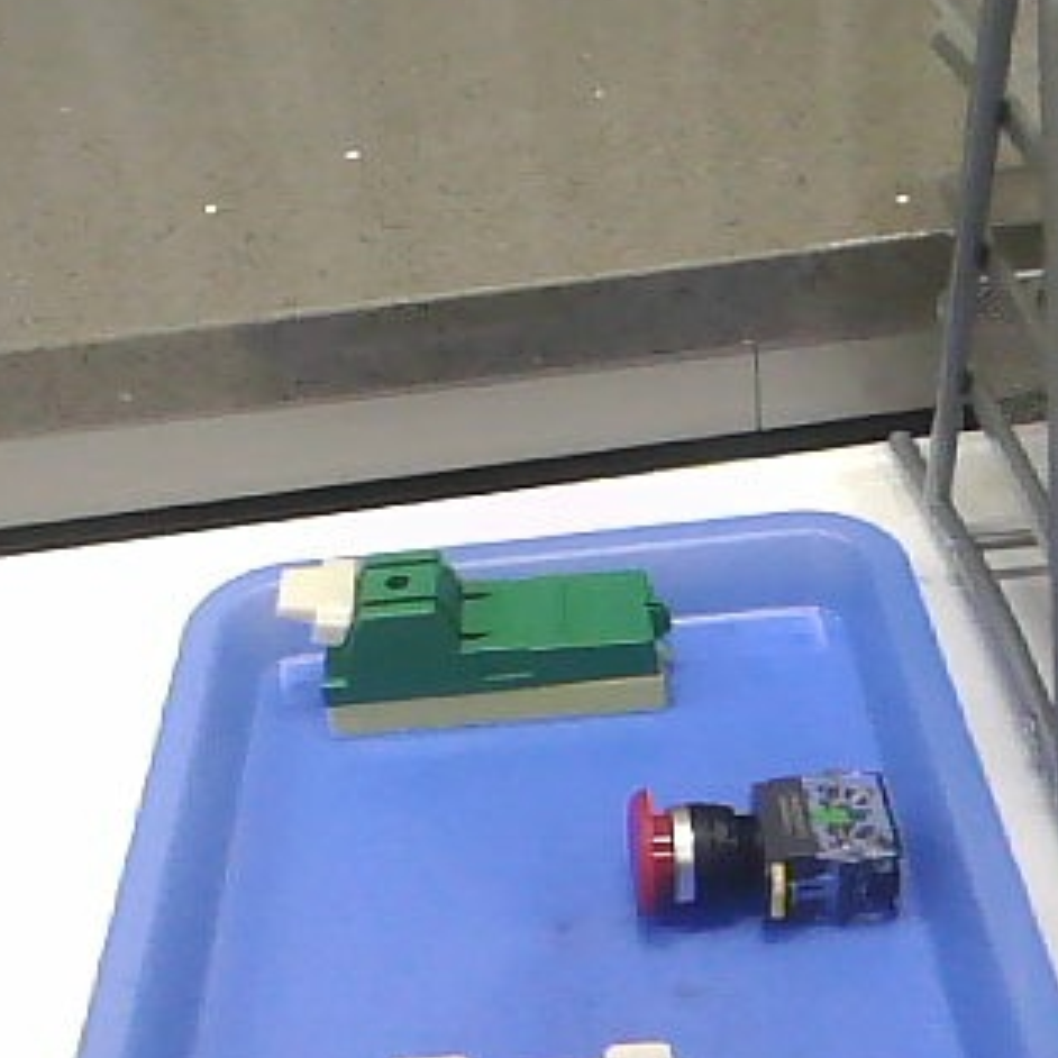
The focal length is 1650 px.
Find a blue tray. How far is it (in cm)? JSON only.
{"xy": [341, 904], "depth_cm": 51.0}
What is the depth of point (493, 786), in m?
0.54
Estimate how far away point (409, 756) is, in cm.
55.9
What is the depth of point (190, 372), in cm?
65.1
